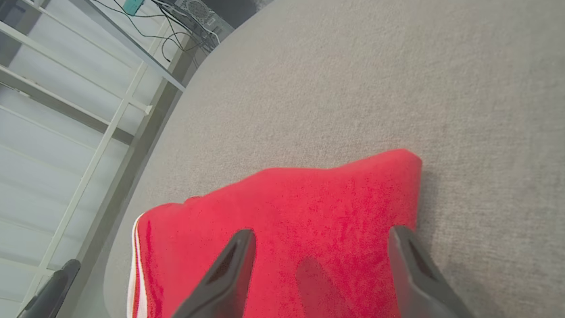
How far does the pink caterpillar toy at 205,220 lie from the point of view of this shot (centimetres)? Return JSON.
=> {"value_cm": null}
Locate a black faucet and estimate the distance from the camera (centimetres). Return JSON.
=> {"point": null, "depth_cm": null}
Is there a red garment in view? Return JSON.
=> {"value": true}
